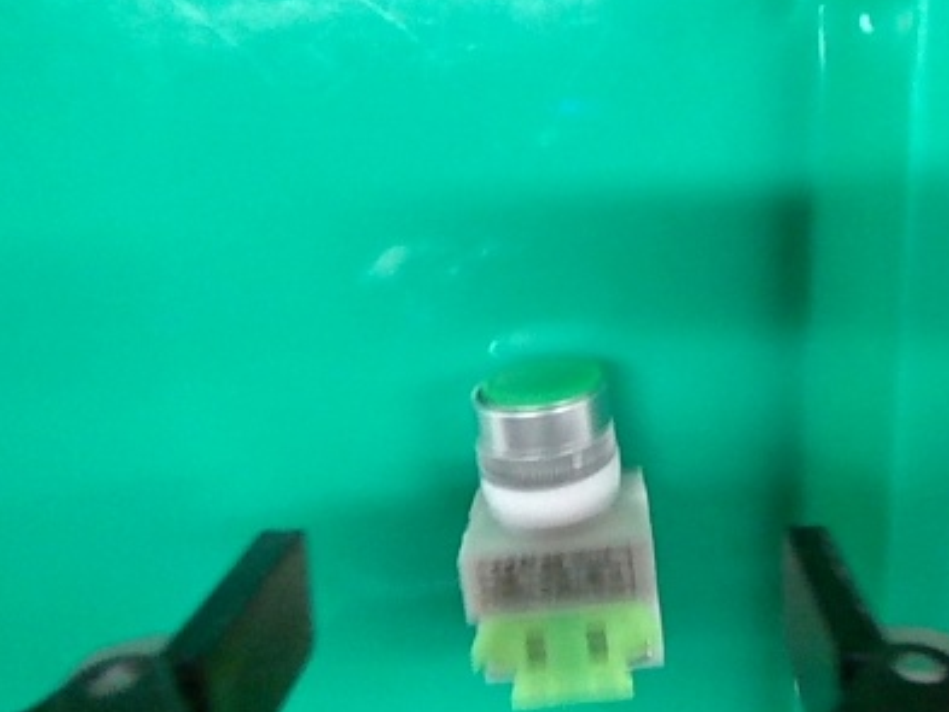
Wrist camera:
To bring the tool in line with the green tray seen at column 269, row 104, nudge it left.
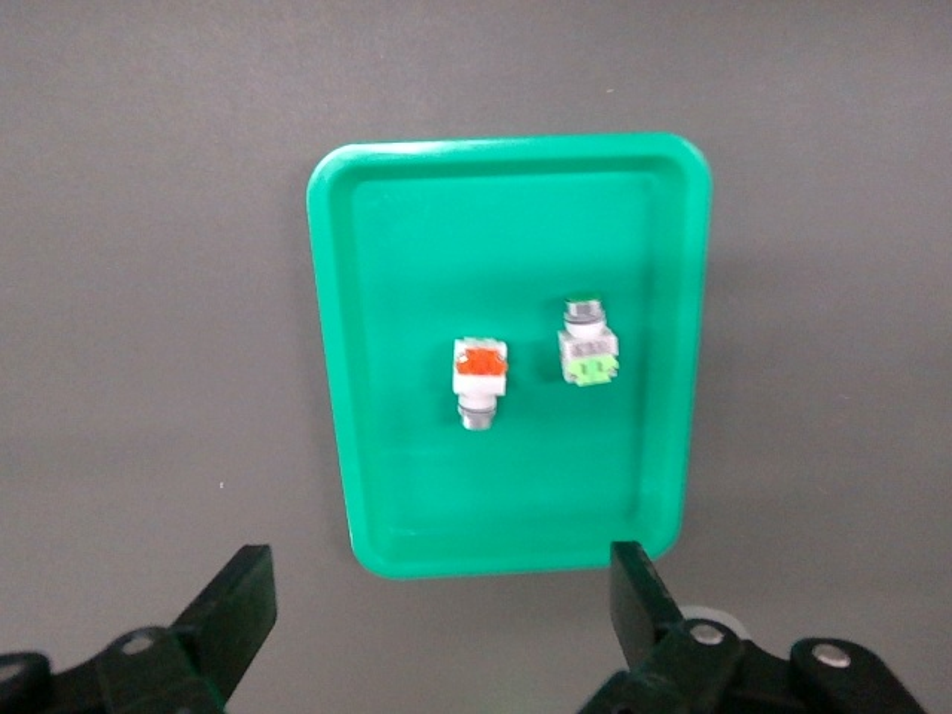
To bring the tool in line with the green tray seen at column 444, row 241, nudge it left.
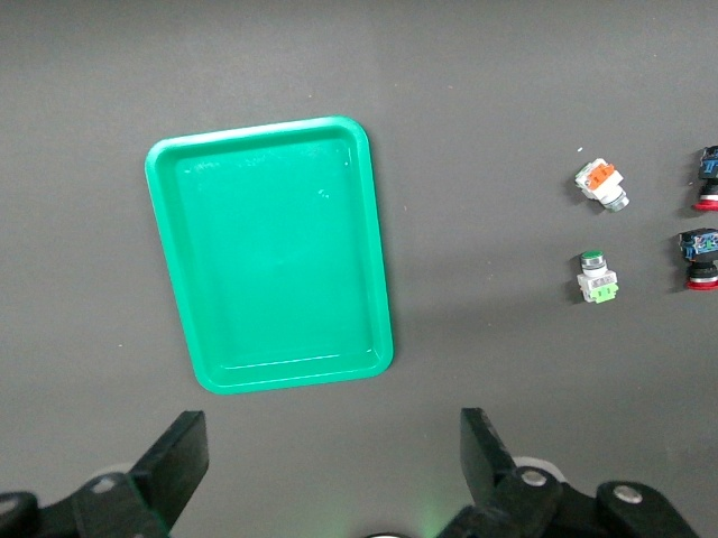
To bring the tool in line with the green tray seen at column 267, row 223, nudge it left.
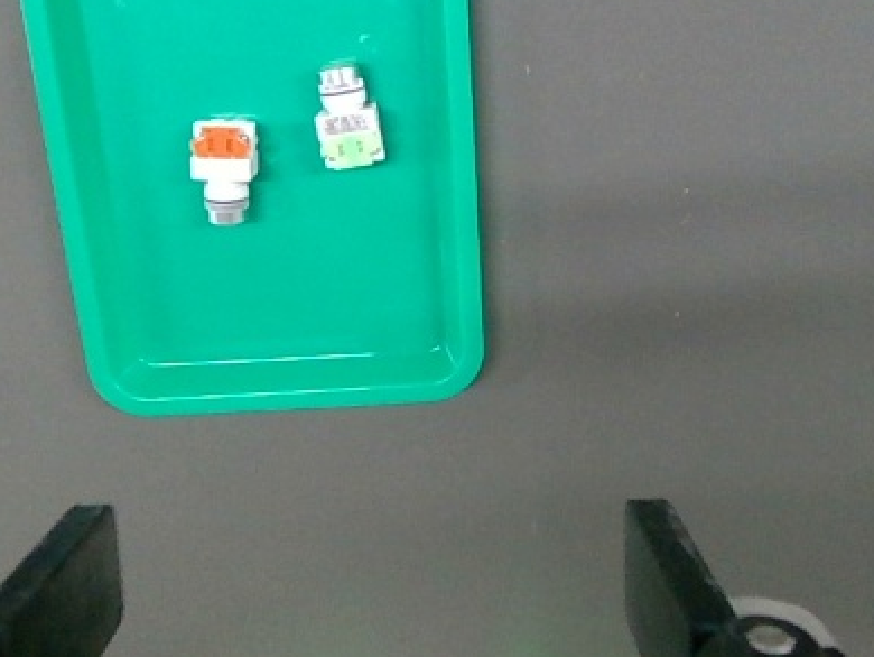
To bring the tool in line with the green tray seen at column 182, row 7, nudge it left.
